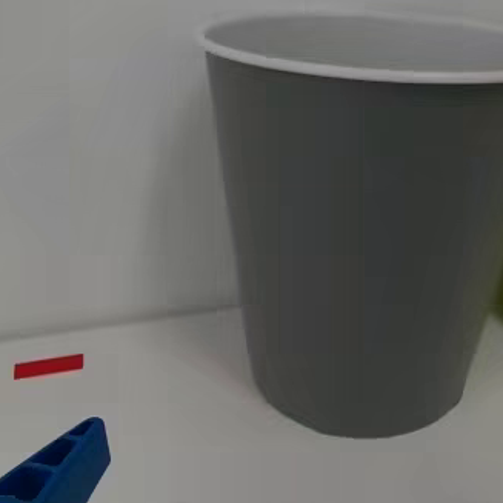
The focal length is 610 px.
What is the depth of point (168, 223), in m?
0.45
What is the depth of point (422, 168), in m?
0.28
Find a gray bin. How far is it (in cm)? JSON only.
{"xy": [374, 209], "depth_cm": 29.1}
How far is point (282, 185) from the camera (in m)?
0.30
